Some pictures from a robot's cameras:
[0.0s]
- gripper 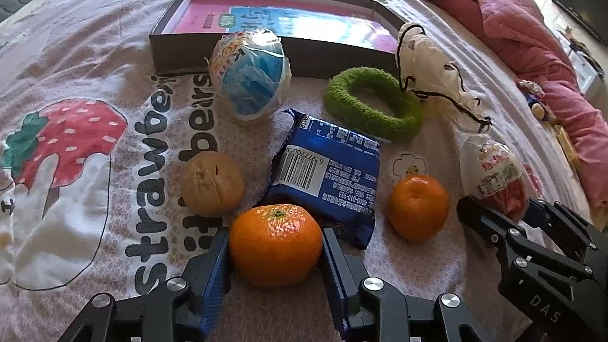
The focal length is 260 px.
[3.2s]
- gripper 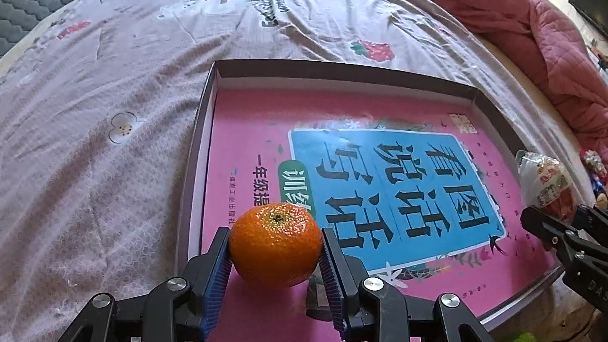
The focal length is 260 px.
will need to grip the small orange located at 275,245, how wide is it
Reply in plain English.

The estimated width of the small orange located at 275,245 is 3.8 cm.

